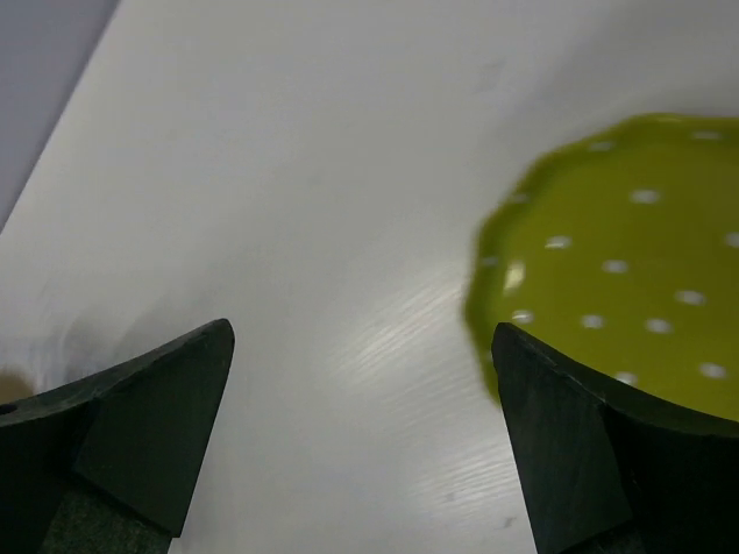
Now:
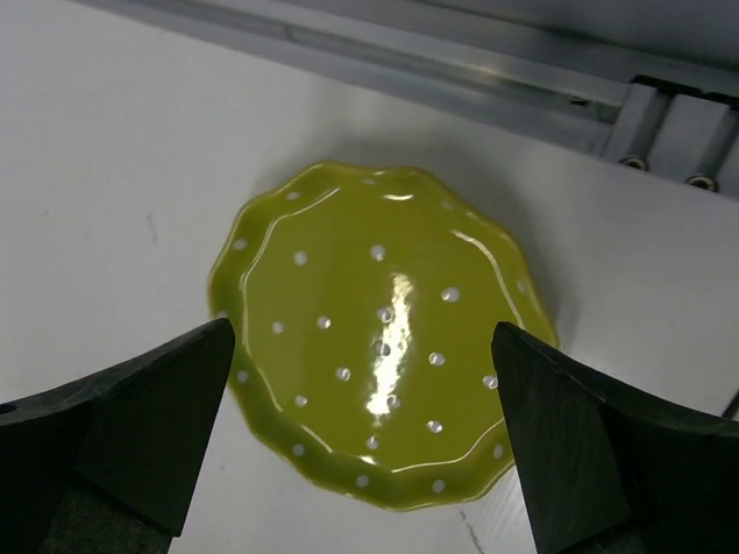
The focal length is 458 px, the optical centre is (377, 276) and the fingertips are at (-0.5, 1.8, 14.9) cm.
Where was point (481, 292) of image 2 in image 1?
out of view
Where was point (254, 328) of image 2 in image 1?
[534, 229]
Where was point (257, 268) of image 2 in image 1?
[585, 176]
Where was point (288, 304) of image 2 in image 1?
[591, 228]
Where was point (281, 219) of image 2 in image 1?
[664, 148]
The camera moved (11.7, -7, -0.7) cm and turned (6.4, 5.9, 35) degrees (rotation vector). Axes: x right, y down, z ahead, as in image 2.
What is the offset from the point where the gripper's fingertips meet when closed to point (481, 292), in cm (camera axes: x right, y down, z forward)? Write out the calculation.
Match in image 1: out of view, so can't triangulate
Estimated depth ≈ 22.9 cm
Right of the camera = (x − centre x) × depth / focal length = (481 − 377) × 22.9 / 458 = 5.2 cm
Down from the camera = (y − centre y) × depth / focal length = (292 − 276) × 22.9 / 458 = 0.8 cm
Offset = (right, down, depth) − fingertips = (5.2, 0.8, 22.9) − (-0.5, 1.8, 14.9) = (5.7, -1.0, 8.0) cm
If I closed now, would that point be between the fingertips? no
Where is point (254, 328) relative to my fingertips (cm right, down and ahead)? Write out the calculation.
Match in image 1: (534, 229)
Lens distortion: small
Without the rotation = (534, 229) rotated by (-6.4, -5.9, -35) degrees = (446, 213)
Disparity in x = 446 − 254 = 192 px
Pixels from centre = 446 − 377 = 69 px
Depth = (focal length × move right − pixels from centre × move ahead) / disparity = (458 × 11.7 − 69 × (-0.7)) / 192 = (5358.6 − (-48.3)) / 192 = 5406.9 / 192 = 28.2 cm
Right of the camera = (x − centre x) × depth / focal length = (254 − 377) × 28.2 / 458 = -7.6 cm
Down from the camera = (y − centre y) × depth / focal length = (328 − 276) × 28.2 / 458 = 3.2 cm
Offset = (right, down, depth) − fingertips = (-7.6, 3.2, 28.2) − (-0.5, 1.8, 14.9) = (-7.1, 1.4, 13.3) cm
If I closed now, would that point be between the fingertips? no
